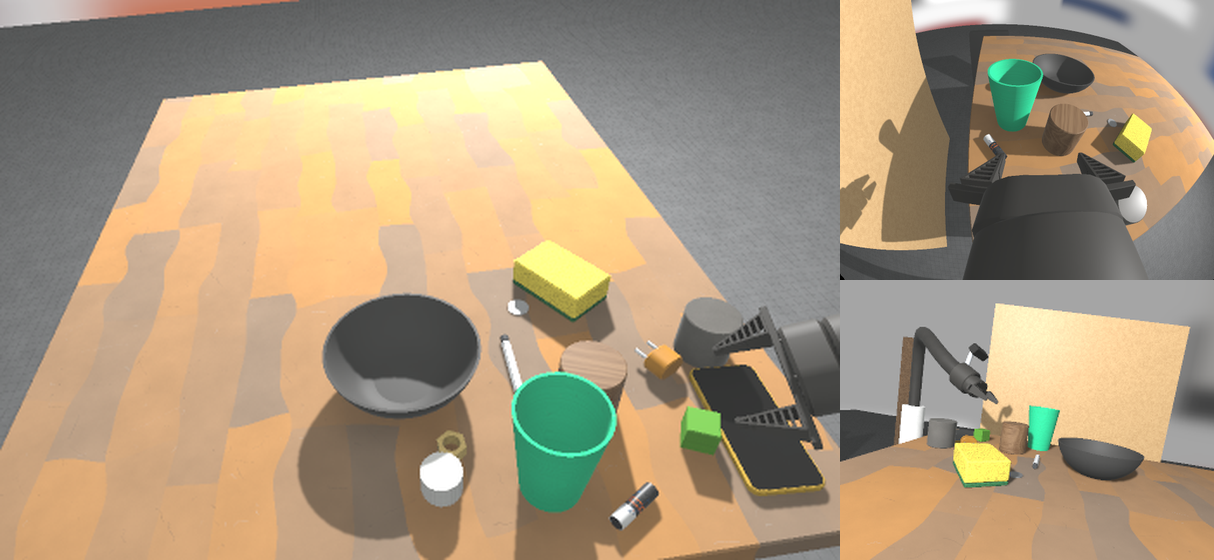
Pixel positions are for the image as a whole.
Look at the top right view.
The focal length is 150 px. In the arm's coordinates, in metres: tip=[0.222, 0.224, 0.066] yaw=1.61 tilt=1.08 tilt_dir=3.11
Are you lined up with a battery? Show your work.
Battery: pixel (993, 145)
Spot straight below the gripper: (1027, 190)
Offset right in the image ≈ -0.059 m
Offset up in the image ≈ 0.064 m
Image right, in the arm's axes = (cos(yaw), sin(yaw)) = (cos(1.61), sin(1.61)) = (-0.039, 0.999)
Image up, in the arm's axes = (-sin(yaw), cos(yaw)) = (-0.999, -0.039)
Move = offset right · image right + offset up · image up = -0.059 · (-0.039, 0.999) + 0.064 · (-0.999, -0.039) = (-0.062, -0.061) m
Target = tip + move = (0.222, 0.224) + (-0.062, -0.061) = (0.160, 0.163) m
Distance to move = √((-0.062)² + (-0.061)²) = 0.087 m
Lined up (within 0.02 m)? 0.087 ≥ 0.02, so no
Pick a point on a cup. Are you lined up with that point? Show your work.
Cup: pixel (1013, 96)
Spot straight below the gripper: (1027, 190)
Offset right in the image ≈ -0.032 m
Offset up in the image ≈ 0.096 m
Image right, in the arm's axes = (cos(yaw), sin(yaw)) = (cos(1.61), sin(1.61)) = (-0.039, 0.999)
Image up, in the arm's axes = (-sin(yaw), cos(yaw)) = (-0.999, -0.039)
Move = offset right · image right + offset up · image up = -0.032 · (-0.039, 0.999) + 0.096 · (-0.999, -0.039) = (-0.095, -0.036) m
Target = tip + move = (0.222, 0.224) + (-0.095, -0.036) = (0.127, 0.188) m
Distance to move = √((-0.095)² + (-0.036)²) = 0.102 m
Lined up (within 0.02 m)? 0.102 ≥ 0.02, so no
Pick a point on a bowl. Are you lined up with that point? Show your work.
Bowl: pixel (1063, 73)
Spot straight below the gripper: (1027, 190)
Offset right in the image ≈ 0.099 m
Offset up in the image ≈ 0.327 m
Image right, in the arm's axes = (cos(yaw), sin(yaw)) = (cos(1.61), sin(1.61)) = (-0.039, 0.999)
Image up, in the arm's axes = (-sin(yaw), cos(yaw)) = (-0.999, -0.039)
Move = offset right · image right + offset up · image up = 0.099 · (-0.039, 0.999) + 0.327 · (-0.999, -0.039) = (-0.331, 0.086) m
Target = tip + move = (0.222, 0.224) + (-0.331, 0.086) = (-0.109, 0.310) m
Distance to move = √((-0.331)² + 0.086²) = 0.342 m
Lined up (within 0.02 m)? 0.342 ≥ 0.02, so no
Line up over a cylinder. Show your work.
Cylinder: pixel (1063, 129)
Spot straight below the gripper: (1027, 190)
Offset right in the image ≈ 0.041 m
Offset up in the image ≈ 0.067 m
Image right, in the arm's axes = (cos(yaw), sin(yaw)) = (cos(1.61), sin(1.61)) = (-0.039, 0.999)
Image up, in the arm's axes = (-sin(yaw), cos(yaw)) = (-0.999, -0.039)
Move = offset right · image right + offset up · image up = 0.041 · (-0.039, 0.999) + 0.067 · (-0.999, -0.039) = (-0.069, 0.038) m
Target = tip + move = (0.222, 0.224) + (-0.069, 0.038) = (0.153, 0.262) m
Distance to move = √((-0.069)² + 0.038²) = 0.079 m
Lined up before moving (within 0.02 m)? 0.079 ≥ 0.02, so no
